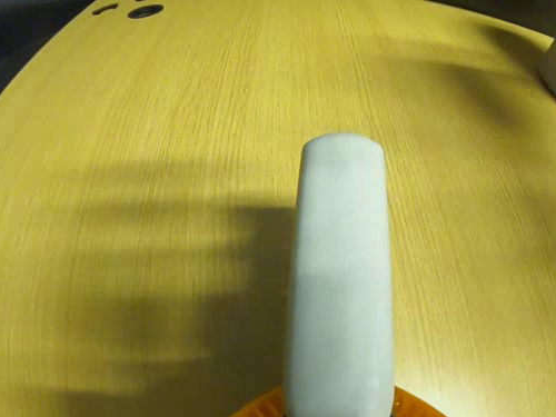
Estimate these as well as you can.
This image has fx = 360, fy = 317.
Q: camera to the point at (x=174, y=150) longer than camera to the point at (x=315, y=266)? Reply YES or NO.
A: YES
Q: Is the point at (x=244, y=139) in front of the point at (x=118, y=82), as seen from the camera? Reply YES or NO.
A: YES
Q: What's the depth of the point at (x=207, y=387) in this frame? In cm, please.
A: approx. 17.9cm
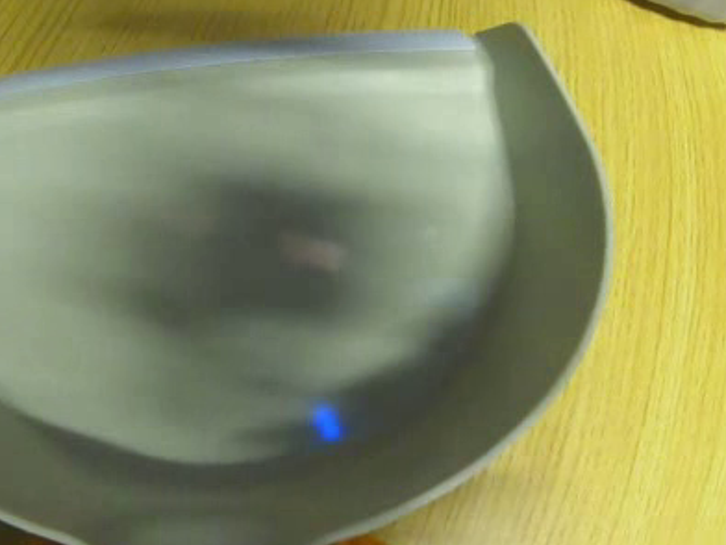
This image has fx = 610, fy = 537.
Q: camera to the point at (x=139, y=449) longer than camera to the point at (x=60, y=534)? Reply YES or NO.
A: YES
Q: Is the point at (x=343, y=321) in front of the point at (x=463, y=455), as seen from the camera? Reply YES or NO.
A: NO
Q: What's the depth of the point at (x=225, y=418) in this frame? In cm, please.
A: approx. 14.3cm
